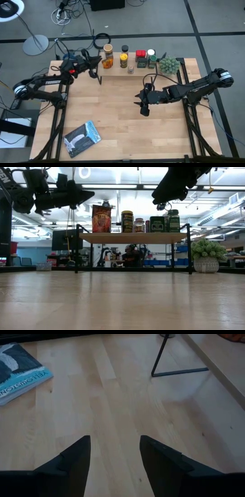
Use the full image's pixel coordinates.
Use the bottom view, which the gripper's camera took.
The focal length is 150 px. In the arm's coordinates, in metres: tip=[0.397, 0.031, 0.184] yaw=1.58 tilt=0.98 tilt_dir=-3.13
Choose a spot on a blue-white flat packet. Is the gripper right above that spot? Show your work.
Blue-white flat packet: pixel (9, 370)
Spot straight below the gripper: (107, 486)
Offset right in the picture ≈ -0.267 m
Offset up in the picture ≈ 0.288 m
Picture right, in the arm's axes = (cos(yaw), sin(yaw)) = (cos(1.58), sin(1.58)) = (-0.009, 1.000)
Picture up, in the arm's axes = (-sin(yaw), cos(yaw)) = (-1.000, -0.009)
Move = offset right × picture right + offset up × picture up = -0.267 × (-0.009, 1.000) + 0.288 × (-1.000, -0.009) = (-0.286, -0.270) m
Target = tip + move = (0.397, 0.031) + (-0.286, -0.270) = (0.111, -0.239) m
Length of the move = √((-0.286)² + (-0.270)²) = 0.393 m
Lined up (within 0.02 m)? 0.393 ≥ 0.02, so no
